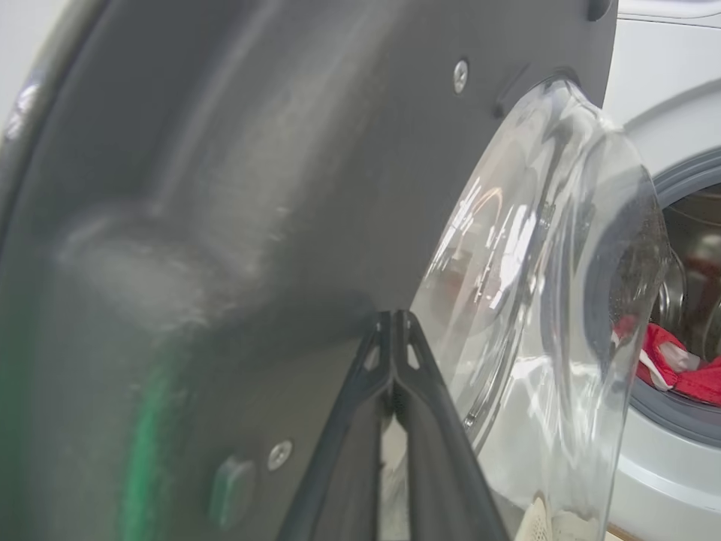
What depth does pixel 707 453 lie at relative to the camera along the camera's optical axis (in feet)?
1.263

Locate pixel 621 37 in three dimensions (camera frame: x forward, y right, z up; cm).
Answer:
(31.9, 25.1, 22.5)

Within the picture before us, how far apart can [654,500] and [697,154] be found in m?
0.415

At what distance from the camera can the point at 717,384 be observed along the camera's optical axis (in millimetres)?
406

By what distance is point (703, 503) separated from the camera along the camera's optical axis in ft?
1.261

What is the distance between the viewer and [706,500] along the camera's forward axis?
38.4 cm

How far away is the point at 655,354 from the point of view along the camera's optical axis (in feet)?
1.460

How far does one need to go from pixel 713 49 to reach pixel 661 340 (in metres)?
0.345

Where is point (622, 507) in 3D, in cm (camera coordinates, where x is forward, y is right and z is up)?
(44.6, 34.2, -31.3)

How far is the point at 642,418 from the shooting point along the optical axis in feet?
1.387

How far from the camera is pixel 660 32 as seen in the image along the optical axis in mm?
303

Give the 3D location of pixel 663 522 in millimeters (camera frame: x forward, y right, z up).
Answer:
(416, 378, -317)

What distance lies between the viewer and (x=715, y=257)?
0.548 meters

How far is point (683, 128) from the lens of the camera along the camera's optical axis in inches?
12.81
